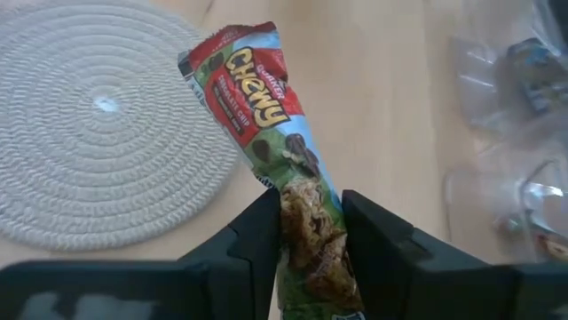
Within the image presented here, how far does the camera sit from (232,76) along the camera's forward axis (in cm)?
10.1

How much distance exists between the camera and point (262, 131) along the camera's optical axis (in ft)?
0.320

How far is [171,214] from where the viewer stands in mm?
189

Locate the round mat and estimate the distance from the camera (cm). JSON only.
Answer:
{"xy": [101, 124], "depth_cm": 19.7}

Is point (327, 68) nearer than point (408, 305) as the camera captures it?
No

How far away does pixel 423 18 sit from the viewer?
0.347 m

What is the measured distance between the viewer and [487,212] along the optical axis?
269mm

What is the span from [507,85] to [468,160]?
0.136 metres

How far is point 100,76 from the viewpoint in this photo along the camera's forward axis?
0.682ft

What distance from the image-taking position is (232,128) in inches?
4.03

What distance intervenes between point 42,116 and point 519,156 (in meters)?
0.429

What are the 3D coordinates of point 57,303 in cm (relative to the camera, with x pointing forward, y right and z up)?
(3.5, -2.7, -1.7)

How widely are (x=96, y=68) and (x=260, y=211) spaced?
0.648ft

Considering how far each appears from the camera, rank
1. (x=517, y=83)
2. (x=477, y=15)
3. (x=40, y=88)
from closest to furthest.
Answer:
(x=40, y=88) → (x=517, y=83) → (x=477, y=15)

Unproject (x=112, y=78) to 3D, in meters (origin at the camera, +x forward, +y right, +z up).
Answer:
(0.210, -0.125, 0.059)

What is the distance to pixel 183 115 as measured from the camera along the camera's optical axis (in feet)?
0.706

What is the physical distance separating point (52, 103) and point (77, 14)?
0.256ft

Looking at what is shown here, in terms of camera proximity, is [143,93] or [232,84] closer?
[232,84]
